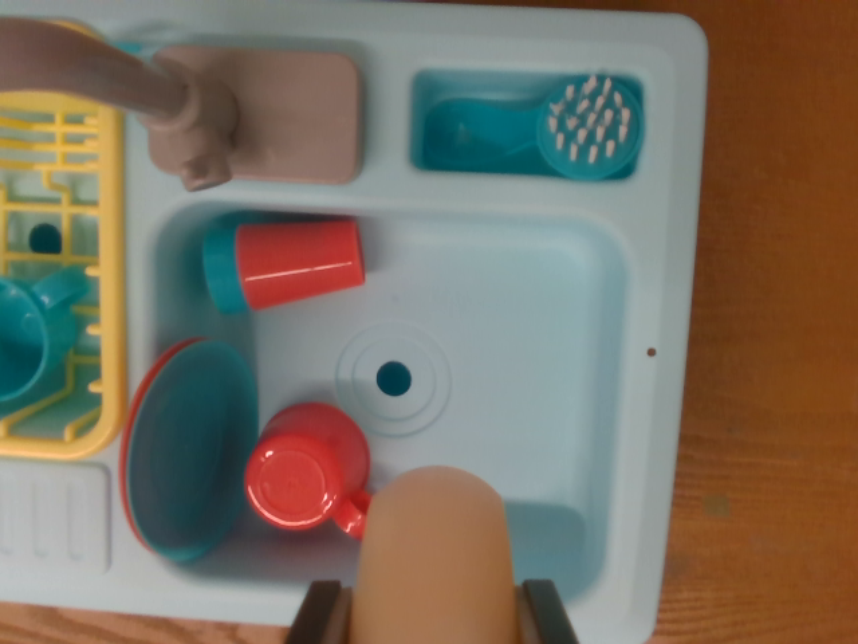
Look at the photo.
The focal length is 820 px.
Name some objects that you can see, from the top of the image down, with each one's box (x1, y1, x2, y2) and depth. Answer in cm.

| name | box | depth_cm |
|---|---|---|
| light blue toy sink | [0, 0, 707, 644] | 40.3 |
| teal scrub brush | [424, 75, 644, 181] | 31.9 |
| yellow dish rack | [0, 93, 127, 460] | 38.3 |
| red cup | [204, 220, 365, 313] | 36.6 |
| teal mug | [0, 267, 88, 402] | 40.5 |
| red cup | [245, 402, 370, 539] | 37.7 |

